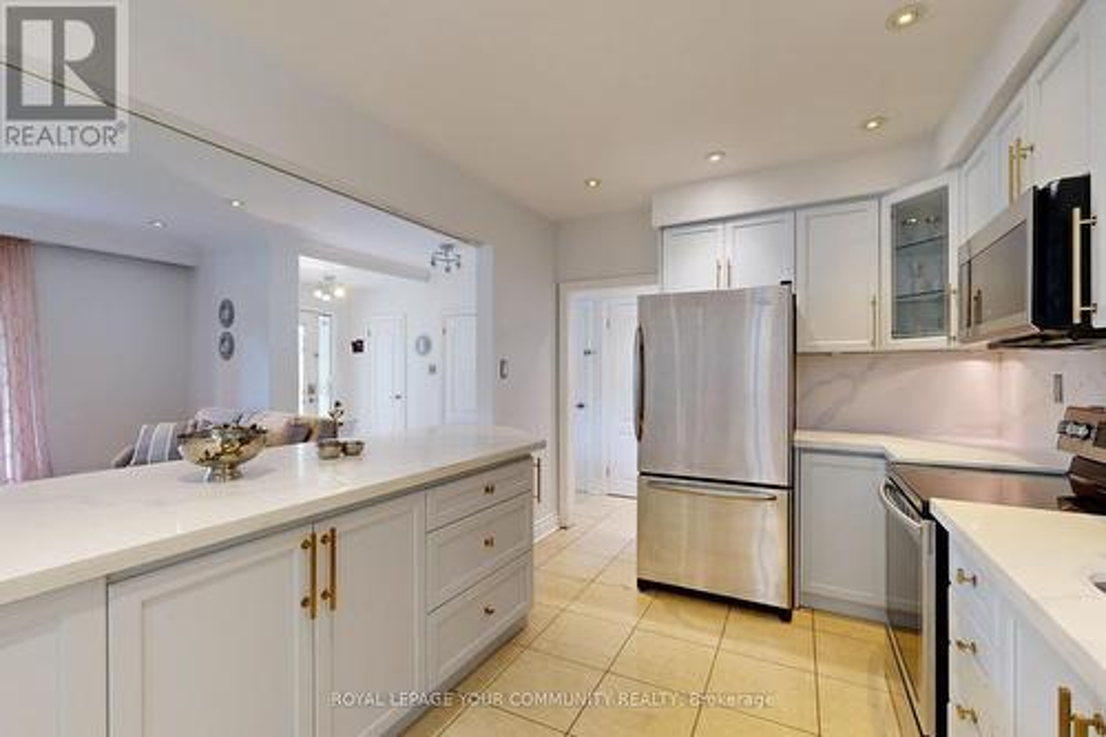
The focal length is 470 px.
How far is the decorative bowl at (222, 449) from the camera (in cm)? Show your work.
Edge pixels: (178, 447), (265, 447)
Real size ≈ 27.5 cm
Size in the image = 265 - 178 = 87 px
Depth = focal length * real size / size in the image = 470 * 27.5 / 87 = 148.6 cm
